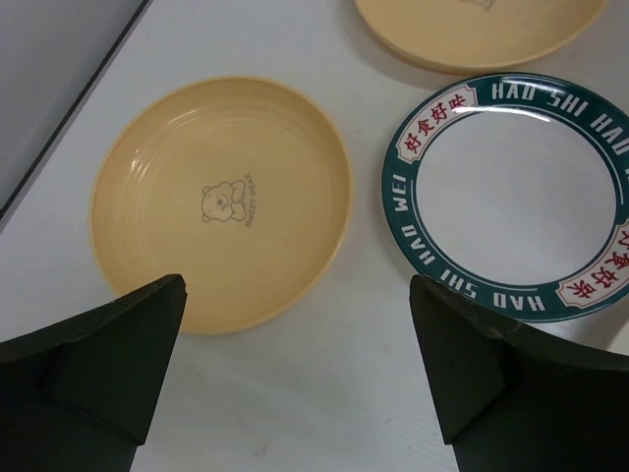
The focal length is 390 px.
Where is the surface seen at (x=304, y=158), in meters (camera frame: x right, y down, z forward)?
(-0.010, -0.064, 0.297)

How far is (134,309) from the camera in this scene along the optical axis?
106mm

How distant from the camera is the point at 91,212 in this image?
286 millimetres

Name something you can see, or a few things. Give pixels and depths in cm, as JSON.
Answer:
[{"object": "teal-rimmed plate", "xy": [517, 196], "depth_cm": 27.0}, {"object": "yellow plate", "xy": [222, 202], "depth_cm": 30.0}]

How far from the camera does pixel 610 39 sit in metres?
0.294

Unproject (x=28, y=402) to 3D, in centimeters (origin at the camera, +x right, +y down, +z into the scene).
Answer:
(-5.1, 2.8, 6.7)

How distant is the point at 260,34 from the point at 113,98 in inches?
5.73

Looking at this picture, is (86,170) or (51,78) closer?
(86,170)

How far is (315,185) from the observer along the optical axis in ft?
0.951

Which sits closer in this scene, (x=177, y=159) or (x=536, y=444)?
(x=536, y=444)

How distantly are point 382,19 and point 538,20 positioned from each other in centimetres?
12.3

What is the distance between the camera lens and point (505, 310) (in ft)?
0.783

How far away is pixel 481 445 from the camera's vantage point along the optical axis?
0.292ft

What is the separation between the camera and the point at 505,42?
0.301 meters

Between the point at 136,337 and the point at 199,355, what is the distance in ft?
0.577

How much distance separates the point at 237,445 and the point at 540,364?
0.771 ft

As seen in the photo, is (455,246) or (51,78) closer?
(455,246)

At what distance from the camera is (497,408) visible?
0.081 meters
